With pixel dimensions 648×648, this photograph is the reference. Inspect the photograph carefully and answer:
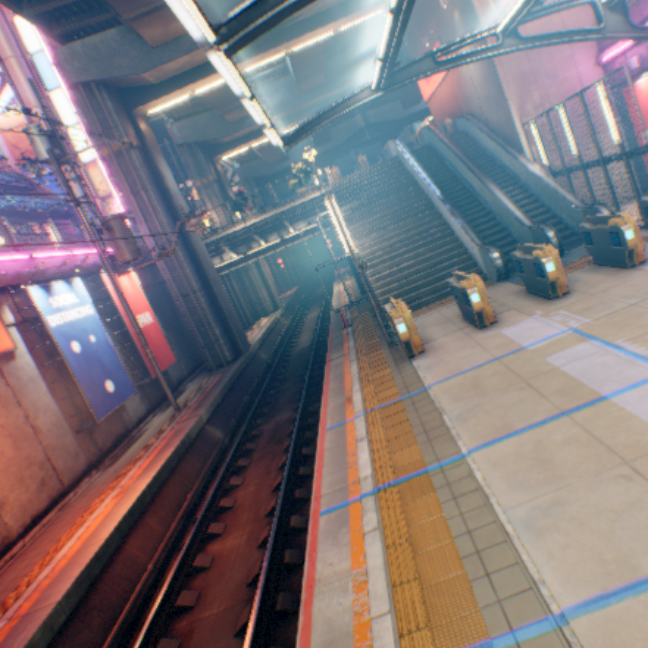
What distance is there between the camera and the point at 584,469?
217 inches

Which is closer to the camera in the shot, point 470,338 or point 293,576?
point 293,576

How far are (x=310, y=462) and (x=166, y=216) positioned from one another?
48.2 ft

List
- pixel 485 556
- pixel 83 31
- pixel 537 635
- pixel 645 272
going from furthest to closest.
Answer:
pixel 83 31
pixel 645 272
pixel 485 556
pixel 537 635

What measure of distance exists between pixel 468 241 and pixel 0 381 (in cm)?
1518

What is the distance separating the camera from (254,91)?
33.0m

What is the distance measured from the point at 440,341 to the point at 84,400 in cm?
1039

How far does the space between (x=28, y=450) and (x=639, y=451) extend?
43.4 feet

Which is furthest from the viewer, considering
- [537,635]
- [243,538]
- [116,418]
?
[116,418]

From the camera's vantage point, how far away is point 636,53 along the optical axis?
54.7 ft

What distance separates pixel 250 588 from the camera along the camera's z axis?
27.3 feet

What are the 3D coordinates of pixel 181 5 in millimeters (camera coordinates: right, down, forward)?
(-1480, -3349, 4856)

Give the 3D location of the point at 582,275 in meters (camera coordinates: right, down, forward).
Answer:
(7.21, -1.36, 12.62)

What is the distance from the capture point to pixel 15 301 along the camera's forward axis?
547 inches

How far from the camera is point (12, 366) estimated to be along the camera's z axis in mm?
12937

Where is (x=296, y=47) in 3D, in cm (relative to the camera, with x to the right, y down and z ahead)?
(-126, -1300, 2156)

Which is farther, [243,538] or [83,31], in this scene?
[83,31]

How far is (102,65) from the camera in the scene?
20.0 m

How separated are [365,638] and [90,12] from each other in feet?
76.2

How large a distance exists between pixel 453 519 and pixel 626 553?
1933mm

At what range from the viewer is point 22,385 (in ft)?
42.7

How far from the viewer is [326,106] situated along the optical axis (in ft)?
113
